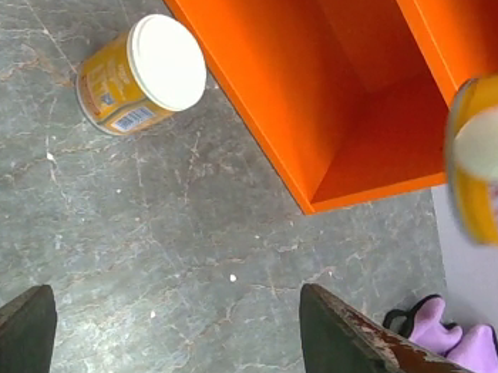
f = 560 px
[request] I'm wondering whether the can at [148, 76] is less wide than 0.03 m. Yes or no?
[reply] no
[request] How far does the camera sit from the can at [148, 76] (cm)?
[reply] approximately 36.3 cm
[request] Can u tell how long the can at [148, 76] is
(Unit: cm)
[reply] approximately 9.4 cm
